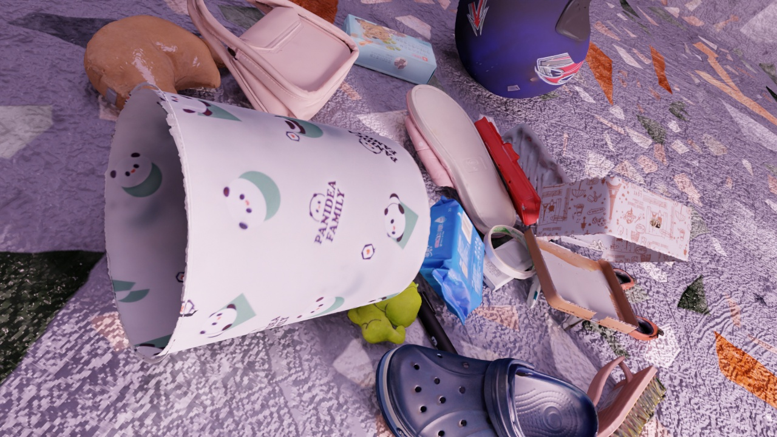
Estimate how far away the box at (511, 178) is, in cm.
89.4
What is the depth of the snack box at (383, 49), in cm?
100.5
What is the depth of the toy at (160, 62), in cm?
73.1
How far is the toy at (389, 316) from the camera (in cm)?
64.3
